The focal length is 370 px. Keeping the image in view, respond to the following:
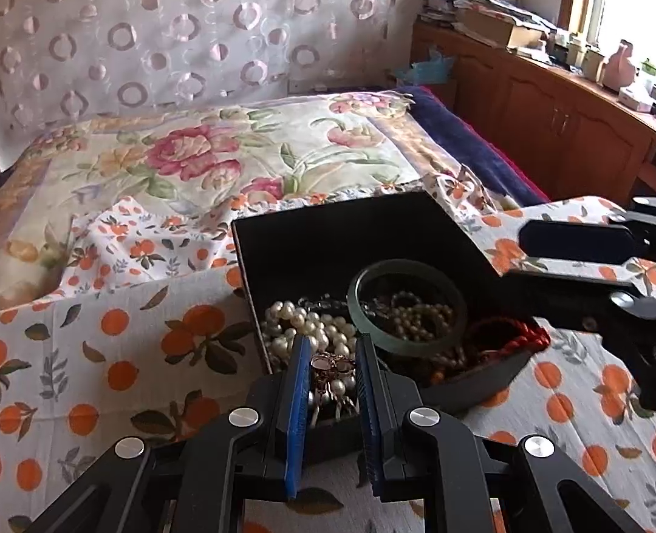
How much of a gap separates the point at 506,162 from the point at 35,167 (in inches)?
54.80

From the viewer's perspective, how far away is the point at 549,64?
1239 millimetres

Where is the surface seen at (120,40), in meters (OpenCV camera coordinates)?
(-1.028, -1.097, 1.377)

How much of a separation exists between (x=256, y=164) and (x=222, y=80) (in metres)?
1.171

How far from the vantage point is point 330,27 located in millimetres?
1705

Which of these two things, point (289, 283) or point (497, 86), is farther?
point (497, 86)

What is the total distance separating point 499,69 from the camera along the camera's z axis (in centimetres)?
140.1

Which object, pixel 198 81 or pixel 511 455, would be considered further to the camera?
pixel 198 81

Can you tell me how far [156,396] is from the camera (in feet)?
0.607

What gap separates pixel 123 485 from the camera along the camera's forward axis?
55 mm

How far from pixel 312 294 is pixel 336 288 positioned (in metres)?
0.016

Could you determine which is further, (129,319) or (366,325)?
(129,319)

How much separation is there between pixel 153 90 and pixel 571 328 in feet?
6.685

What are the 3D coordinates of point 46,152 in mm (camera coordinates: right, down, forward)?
(-876, -342, 877)

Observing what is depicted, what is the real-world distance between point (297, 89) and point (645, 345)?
2.116 m

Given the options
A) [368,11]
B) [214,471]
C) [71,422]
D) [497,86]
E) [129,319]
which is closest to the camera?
[214,471]

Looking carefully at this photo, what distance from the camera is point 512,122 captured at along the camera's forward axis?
1.436 metres

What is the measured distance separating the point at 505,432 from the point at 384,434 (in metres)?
0.143

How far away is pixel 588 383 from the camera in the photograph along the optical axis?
7.65 inches

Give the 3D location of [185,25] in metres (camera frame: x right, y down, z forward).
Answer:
(-0.710, -1.177, 1.466)

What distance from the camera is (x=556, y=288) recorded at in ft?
0.370

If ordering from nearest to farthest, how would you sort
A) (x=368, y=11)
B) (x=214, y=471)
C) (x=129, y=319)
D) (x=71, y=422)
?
(x=214, y=471), (x=71, y=422), (x=129, y=319), (x=368, y=11)

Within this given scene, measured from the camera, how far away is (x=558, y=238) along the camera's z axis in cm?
14.3
